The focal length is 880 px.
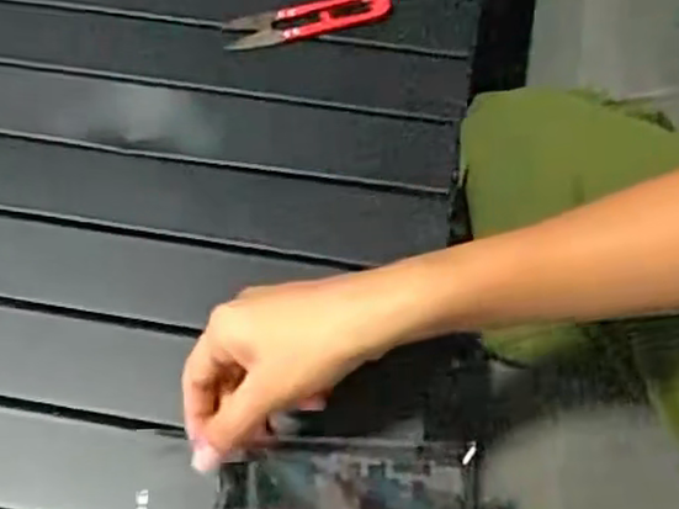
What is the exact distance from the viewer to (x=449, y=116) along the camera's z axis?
579 mm

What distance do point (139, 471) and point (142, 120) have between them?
23.8cm

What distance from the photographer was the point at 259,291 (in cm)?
43.7

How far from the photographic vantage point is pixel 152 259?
0.533 meters

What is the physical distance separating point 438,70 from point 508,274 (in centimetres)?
24.2

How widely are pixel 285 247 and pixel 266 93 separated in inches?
4.78

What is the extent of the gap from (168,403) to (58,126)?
21.3cm

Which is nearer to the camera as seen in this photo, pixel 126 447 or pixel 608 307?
pixel 608 307

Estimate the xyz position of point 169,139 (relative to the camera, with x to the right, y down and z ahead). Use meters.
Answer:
(-0.112, -0.076, 0.575)

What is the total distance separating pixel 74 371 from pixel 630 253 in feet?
0.992

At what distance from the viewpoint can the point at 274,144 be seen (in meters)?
0.572

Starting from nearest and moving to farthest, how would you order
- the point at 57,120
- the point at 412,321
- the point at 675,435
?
1. the point at 412,321
2. the point at 675,435
3. the point at 57,120

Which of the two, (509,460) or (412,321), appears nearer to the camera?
(412,321)

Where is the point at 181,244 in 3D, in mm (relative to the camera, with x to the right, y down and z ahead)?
(-96, -6, 534)

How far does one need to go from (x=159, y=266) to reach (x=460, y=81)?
0.782 feet

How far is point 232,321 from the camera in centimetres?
43.1

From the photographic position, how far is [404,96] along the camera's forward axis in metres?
0.592

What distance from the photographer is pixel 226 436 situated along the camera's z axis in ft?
1.393

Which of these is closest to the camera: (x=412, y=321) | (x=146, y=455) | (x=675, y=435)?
(x=412, y=321)

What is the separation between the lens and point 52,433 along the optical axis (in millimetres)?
465

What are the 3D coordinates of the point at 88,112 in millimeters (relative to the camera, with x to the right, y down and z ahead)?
(-169, -95, 585)

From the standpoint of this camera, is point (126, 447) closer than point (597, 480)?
Yes

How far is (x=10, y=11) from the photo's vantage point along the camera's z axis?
634mm
